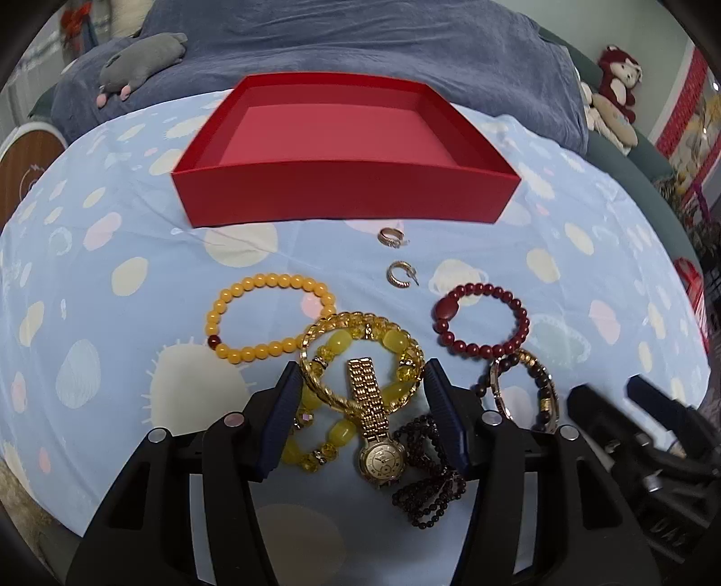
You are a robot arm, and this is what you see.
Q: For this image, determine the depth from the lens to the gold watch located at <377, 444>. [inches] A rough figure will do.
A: Approx. 4 in
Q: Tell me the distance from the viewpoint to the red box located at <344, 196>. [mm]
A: Approx. 171 mm
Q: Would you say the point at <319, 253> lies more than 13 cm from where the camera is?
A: Yep
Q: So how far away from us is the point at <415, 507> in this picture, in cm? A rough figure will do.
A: Approx. 10 cm
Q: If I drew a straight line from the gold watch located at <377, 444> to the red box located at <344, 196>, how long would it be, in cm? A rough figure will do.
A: Approx. 14 cm
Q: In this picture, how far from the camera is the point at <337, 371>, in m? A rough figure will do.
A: Approx. 0.13 m
